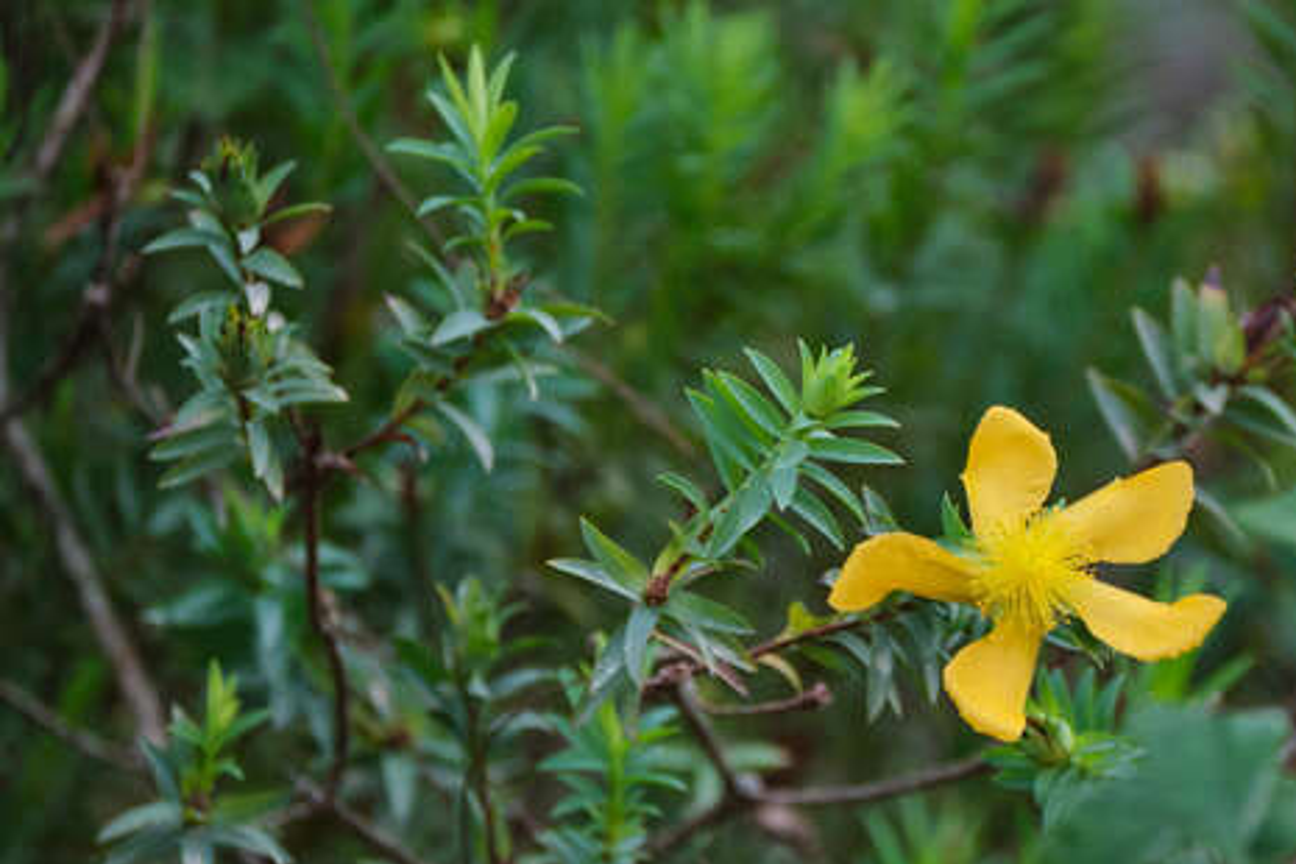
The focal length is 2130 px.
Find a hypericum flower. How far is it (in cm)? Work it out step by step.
Pixel: (1038, 567)
Endpoints: (831, 603), (1174, 542)
Span in the image = sqrt((1174 - 831)^2 + (603 - 542)^2) = 348 px
Real span: about 4.8 cm
Distance = focal length * real span / span in the image = 2130 * 4.8 / 348 = 29.4 cm
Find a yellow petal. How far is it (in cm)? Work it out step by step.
Pixel: (1144, 620)
Endpoints: (1071, 606), (1210, 628)
Span in the image = sqrt((1210 - 1071)^2 + (628 - 606)^2) = 141 px
Real span: about 1.9 cm
Distance = focal length * real span / span in the image = 2130 * 1.9 / 141 = 28.7 cm
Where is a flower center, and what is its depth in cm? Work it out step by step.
Pixel: (1027, 569)
Endpoints: (1001, 617), (1054, 514)
Span in the image = sqrt((1054 - 1001)^2 + (617 - 514)^2) = 116 px
Real span: about 1.6 cm
Distance = focal length * real span / span in the image = 2130 * 1.6 / 116 = 29.4 cm
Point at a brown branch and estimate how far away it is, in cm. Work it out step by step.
Pixel: (321, 611)
Endpoints: (305, 433), (333, 798)
Span in the image = sqrt((333 - 305)^2 + (798 - 433)^2) = 366 px
Real span: about 5.2 cm
Distance = focal length * real span / span in the image = 2130 * 5.2 / 366 = 30.3 cm
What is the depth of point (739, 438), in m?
0.276
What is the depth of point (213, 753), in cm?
30.4
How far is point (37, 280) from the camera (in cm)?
41.6
